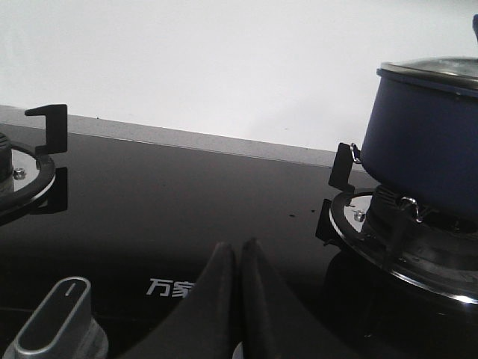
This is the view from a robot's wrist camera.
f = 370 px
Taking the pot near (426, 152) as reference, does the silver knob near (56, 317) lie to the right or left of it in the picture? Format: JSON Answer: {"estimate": "left"}
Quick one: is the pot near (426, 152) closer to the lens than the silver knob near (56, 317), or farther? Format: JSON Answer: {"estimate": "farther"}
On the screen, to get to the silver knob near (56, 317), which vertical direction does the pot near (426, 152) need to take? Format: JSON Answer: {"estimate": "down"}
